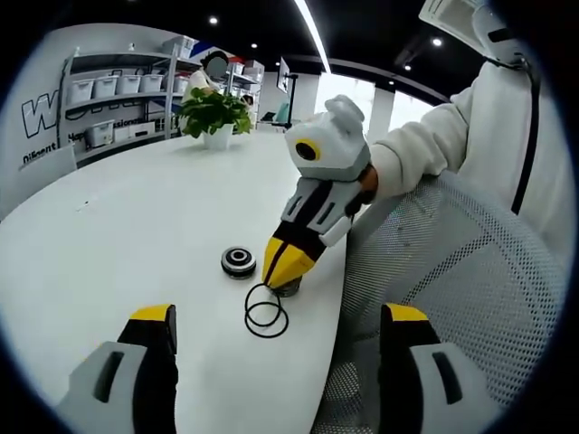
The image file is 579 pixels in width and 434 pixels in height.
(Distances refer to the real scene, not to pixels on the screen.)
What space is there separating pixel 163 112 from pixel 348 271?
2916mm

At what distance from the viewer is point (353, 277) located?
29.9 cm

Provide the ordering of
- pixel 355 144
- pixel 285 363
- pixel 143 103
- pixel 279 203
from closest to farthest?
pixel 285 363 → pixel 355 144 → pixel 279 203 → pixel 143 103

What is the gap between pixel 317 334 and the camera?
0.555ft

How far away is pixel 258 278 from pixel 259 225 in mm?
117

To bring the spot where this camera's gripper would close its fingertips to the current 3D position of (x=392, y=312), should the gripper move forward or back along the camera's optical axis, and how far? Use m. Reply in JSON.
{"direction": "back", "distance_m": 0.030}

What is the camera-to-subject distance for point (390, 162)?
0.733 ft

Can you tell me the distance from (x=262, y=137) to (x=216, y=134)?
25.95 inches

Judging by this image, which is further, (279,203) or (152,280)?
(279,203)

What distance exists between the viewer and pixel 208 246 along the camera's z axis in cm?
26.2

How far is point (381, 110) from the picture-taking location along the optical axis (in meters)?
4.17

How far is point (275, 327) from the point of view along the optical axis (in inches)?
6.75

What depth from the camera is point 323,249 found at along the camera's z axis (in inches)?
7.21

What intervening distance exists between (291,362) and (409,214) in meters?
0.25

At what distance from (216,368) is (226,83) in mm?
3865

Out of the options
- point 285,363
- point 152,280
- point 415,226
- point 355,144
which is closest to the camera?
point 285,363

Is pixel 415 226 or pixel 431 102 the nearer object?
pixel 415 226

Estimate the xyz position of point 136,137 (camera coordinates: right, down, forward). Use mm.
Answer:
(-1758, -976, 1567)

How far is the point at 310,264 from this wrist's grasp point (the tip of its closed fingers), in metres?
0.07

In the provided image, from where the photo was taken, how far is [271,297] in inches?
8.06

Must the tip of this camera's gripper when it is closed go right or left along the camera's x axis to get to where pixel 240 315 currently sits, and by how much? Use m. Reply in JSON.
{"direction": "left", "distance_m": 0.052}

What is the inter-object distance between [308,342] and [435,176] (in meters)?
0.28

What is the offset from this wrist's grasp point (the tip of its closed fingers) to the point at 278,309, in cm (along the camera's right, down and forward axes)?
(-1.3, 3.6, 7.5)

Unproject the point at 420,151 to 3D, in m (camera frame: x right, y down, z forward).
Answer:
(0.197, -0.104, 0.220)

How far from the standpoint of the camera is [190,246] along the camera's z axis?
0.26 meters

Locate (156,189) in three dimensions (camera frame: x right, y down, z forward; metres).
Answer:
(-0.332, -0.081, 0.401)

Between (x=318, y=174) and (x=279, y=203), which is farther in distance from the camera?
(x=279, y=203)
